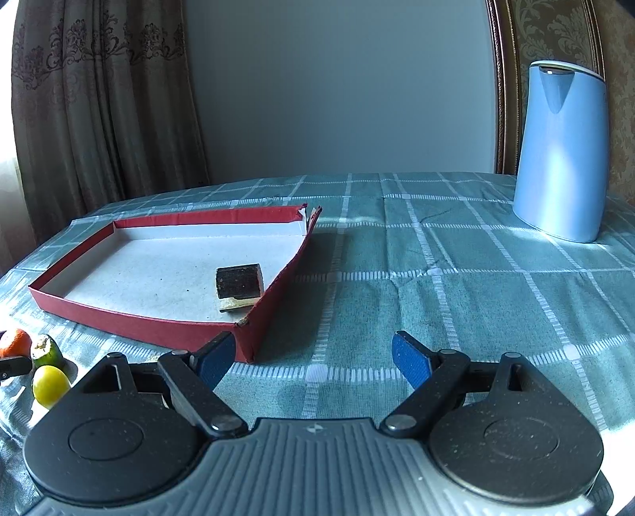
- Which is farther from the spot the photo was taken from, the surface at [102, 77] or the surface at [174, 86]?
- The surface at [174, 86]
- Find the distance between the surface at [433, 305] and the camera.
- About 0.207 meters
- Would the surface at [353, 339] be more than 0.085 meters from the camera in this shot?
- Yes
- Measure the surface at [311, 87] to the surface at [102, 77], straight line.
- About 0.791 meters
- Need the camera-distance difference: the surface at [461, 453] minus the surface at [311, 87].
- About -0.914 meters
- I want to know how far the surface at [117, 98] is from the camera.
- About 0.770 meters
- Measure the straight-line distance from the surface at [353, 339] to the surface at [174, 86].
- About 1.355 meters
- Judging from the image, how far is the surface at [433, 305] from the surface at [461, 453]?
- About 0.175 meters
